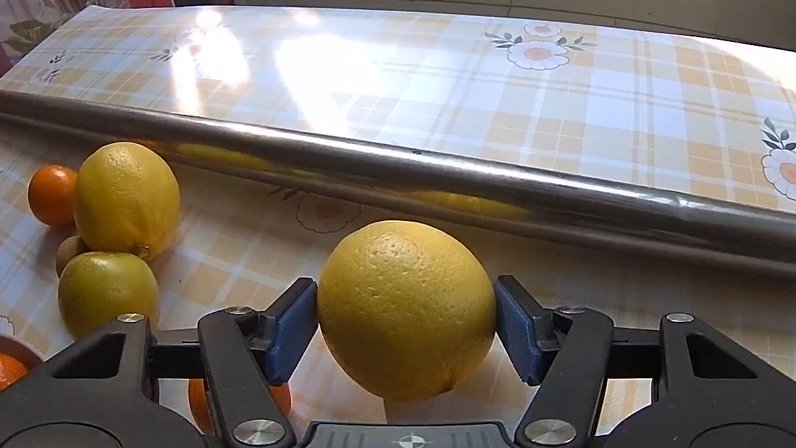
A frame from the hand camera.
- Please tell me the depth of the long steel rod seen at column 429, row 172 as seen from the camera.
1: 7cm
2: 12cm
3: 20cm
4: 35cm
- 3
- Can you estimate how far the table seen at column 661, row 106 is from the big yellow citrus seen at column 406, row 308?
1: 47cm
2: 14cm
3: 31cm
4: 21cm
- 4
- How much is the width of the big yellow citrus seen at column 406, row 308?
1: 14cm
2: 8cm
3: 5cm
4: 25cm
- 3
